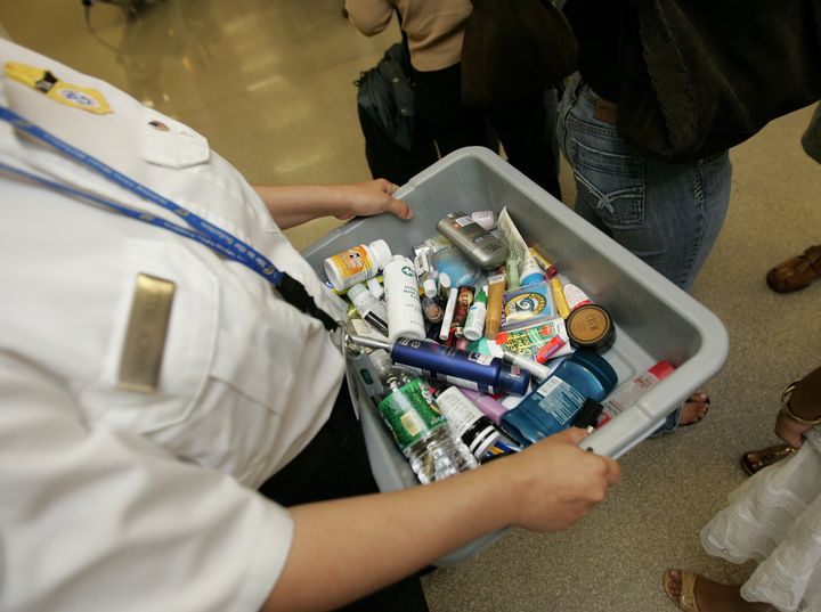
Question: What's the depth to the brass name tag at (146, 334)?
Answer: Measured from the camera, the brass name tag at (146, 334) is 41.7 cm away.

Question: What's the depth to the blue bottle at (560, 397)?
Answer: Measured from the camera, the blue bottle at (560, 397) is 66.9 cm away.

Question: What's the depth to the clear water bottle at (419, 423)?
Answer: Measured from the camera, the clear water bottle at (419, 423) is 67.0 cm away.

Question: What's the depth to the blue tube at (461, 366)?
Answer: Measured from the camera, the blue tube at (461, 366) is 68.4 cm away.

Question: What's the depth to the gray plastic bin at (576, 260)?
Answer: Measured from the camera, the gray plastic bin at (576, 260) is 75.8 cm away.

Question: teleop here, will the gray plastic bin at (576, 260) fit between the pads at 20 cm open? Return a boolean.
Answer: False

